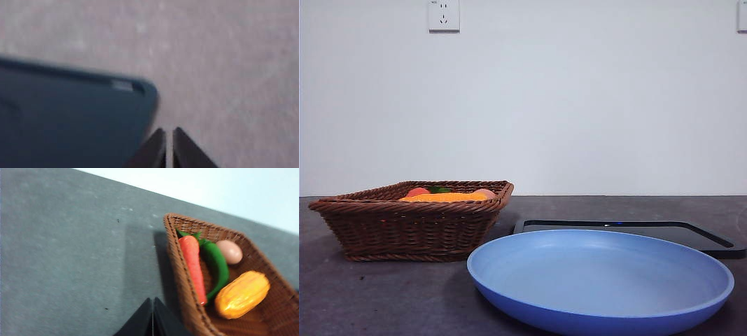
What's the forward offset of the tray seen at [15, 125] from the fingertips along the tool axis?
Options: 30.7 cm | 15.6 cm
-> 15.6 cm
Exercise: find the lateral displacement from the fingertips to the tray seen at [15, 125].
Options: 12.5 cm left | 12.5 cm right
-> 12.5 cm left
